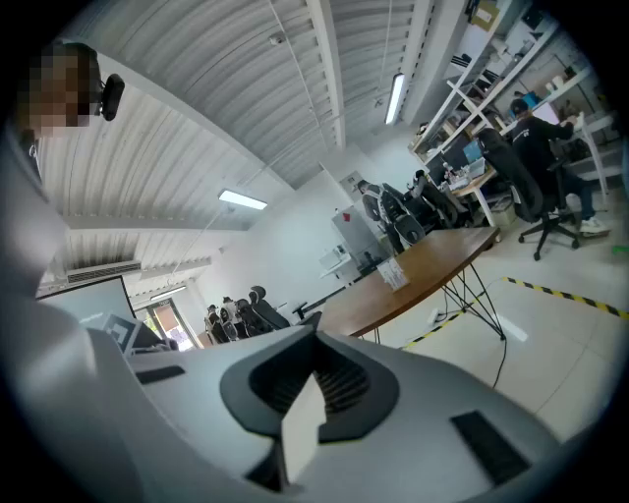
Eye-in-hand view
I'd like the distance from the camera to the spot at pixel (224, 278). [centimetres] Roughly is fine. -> About 415 centimetres
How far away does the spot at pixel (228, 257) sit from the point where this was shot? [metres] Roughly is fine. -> About 4.09 metres
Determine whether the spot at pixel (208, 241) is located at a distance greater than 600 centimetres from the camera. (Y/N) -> N
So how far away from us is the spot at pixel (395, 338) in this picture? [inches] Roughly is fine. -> About 47 inches
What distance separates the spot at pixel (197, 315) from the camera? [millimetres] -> About 4294 millimetres
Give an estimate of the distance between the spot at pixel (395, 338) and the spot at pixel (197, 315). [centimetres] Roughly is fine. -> About 609 centimetres
